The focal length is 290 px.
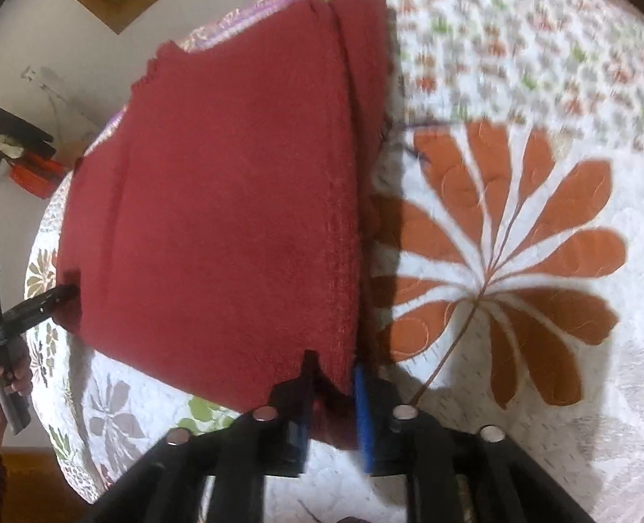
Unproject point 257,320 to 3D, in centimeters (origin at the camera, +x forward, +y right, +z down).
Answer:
(13.8, -3.2, 2.9)

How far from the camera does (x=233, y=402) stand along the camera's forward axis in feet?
0.445

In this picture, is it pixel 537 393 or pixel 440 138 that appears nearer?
pixel 537 393

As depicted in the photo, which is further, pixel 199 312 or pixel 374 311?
pixel 199 312

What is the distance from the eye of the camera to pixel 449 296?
4.51 inches

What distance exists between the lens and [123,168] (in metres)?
0.236

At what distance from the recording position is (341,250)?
121 mm

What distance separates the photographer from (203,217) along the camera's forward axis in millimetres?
167

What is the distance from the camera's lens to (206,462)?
0.210 ft

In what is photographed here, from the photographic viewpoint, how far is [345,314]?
0.388 ft

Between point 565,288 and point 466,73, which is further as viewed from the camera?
point 466,73

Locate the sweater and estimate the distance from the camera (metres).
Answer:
[239, 215], 0.151 metres

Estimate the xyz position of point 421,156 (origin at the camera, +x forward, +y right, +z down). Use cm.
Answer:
(13.3, 5.0, -5.4)

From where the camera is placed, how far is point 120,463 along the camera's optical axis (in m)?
0.215

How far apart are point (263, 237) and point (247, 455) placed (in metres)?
0.103

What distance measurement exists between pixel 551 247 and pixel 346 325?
0.338ft

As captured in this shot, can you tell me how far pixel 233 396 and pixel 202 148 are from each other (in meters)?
0.162

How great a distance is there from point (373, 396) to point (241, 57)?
0.234 meters
